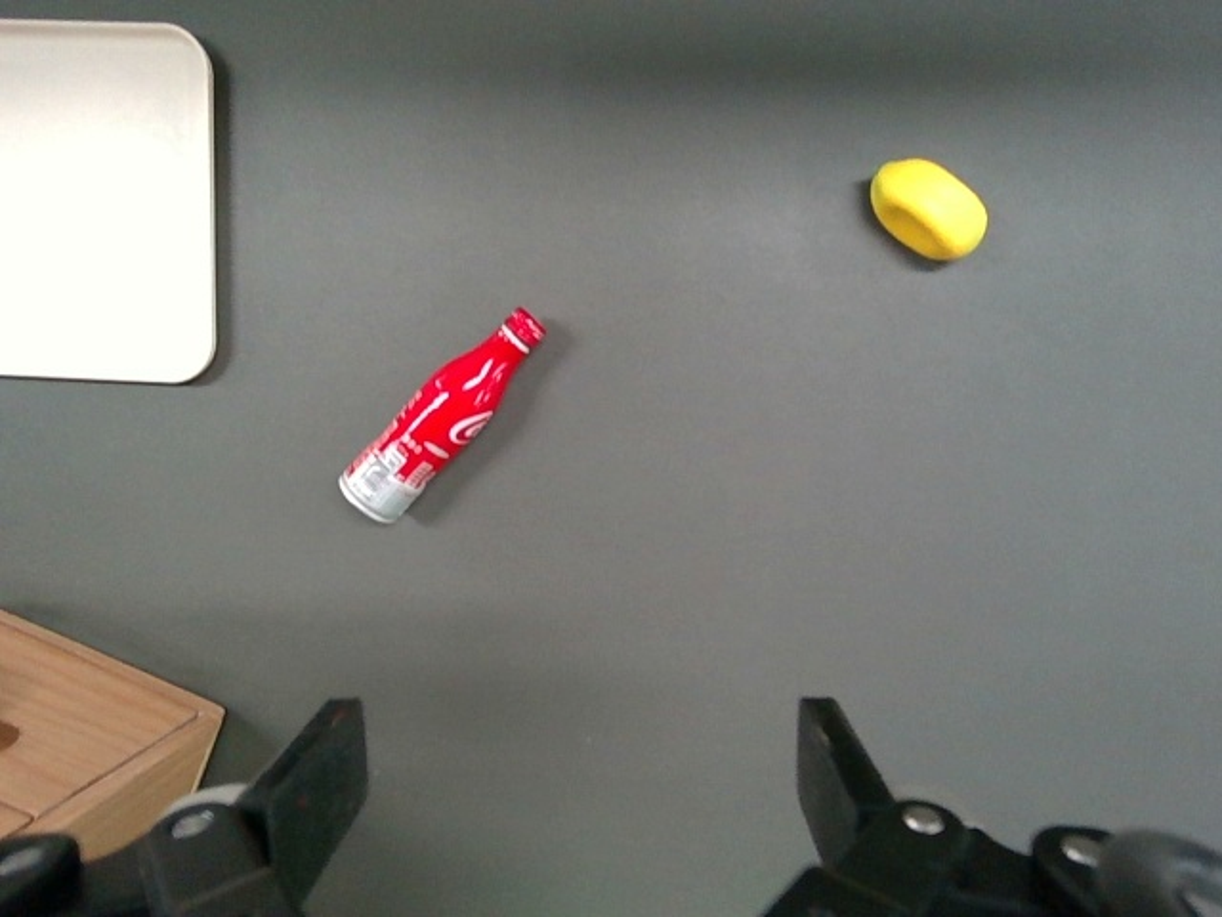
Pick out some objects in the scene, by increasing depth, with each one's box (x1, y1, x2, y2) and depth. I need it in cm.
1. yellow lemon: [871, 159, 987, 262], 51.0 cm
2. wooden box: [0, 611, 223, 858], 52.1 cm
3. red bottle: [338, 308, 546, 523], 52.5 cm
4. white tray: [0, 19, 216, 384], 57.4 cm

